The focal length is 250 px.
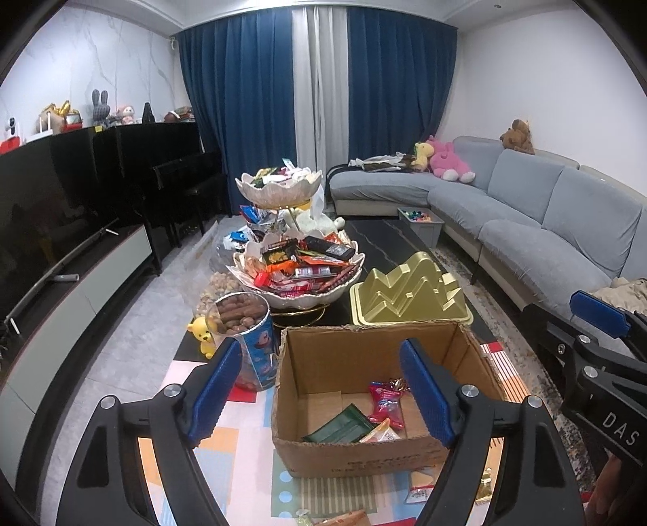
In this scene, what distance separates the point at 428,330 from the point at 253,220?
703mm

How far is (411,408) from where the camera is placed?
1.050ft

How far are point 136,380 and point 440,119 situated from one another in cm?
332.3

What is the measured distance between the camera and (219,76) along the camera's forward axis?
1751mm

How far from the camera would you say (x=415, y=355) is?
0.096 m

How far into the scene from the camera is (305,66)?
1781mm

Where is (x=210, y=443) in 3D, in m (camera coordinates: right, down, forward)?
(-0.167, 0.253, 0.283)

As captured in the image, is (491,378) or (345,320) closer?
(491,378)

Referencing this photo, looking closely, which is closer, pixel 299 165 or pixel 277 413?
pixel 277 413

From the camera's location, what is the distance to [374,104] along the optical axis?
206.9 cm

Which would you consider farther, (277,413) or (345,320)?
(345,320)

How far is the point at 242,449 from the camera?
11.07 inches

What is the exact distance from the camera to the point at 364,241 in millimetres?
847

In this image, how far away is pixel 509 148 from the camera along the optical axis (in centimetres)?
140.3

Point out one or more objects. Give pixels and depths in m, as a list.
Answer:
- cardboard box (364,457): 0.186 m
- patterned tabletop (243,445): 0.288 m

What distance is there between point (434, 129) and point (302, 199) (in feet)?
8.371

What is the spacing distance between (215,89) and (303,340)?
106.54 inches

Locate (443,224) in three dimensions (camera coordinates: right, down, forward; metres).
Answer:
(0.850, -0.349, 1.557)
